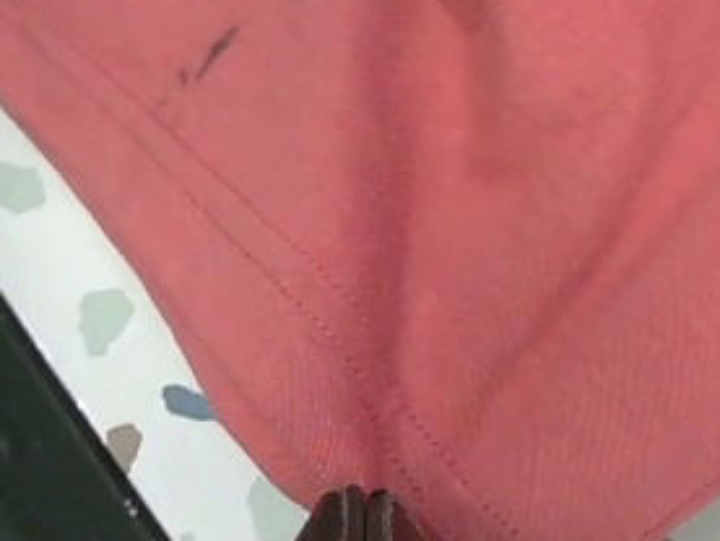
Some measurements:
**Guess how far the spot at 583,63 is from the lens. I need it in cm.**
about 17.6 cm

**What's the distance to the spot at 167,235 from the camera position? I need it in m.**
about 0.199 m

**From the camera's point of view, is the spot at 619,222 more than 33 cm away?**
no

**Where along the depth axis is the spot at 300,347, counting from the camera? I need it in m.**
about 0.180 m

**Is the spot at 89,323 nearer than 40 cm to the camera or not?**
yes

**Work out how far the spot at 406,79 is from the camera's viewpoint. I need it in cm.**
about 18.9 cm

